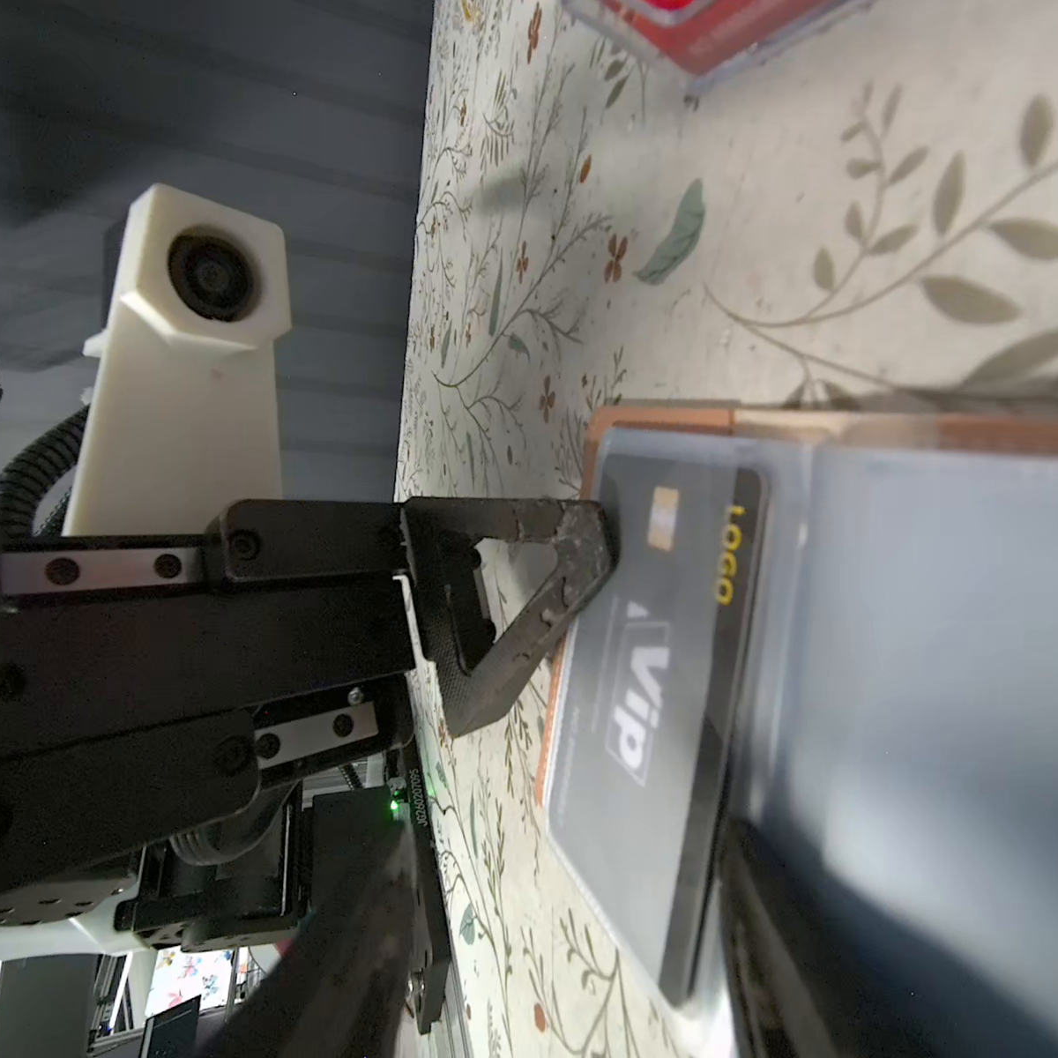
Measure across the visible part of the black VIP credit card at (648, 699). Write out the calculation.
True size ≈ 9.6 cm
Edge pixels: (613, 930), (684, 463)
Apparent size = √((684 − 613)² + (930 − 463)²) = 472 px
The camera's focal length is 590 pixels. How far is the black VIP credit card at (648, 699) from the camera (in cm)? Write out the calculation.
Depth = focal length × true size ÷ apparent size = 590 × 9.6 ÷ 472 = 12.0 cm
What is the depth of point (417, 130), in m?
0.51
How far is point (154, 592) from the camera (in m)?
0.14
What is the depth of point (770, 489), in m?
0.09
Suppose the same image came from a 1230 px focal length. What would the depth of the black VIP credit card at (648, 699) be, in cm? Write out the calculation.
Depth = focal length × true size ÷ apparent size = 1230 × 9.6 ÷ 472 = 25.0 cm
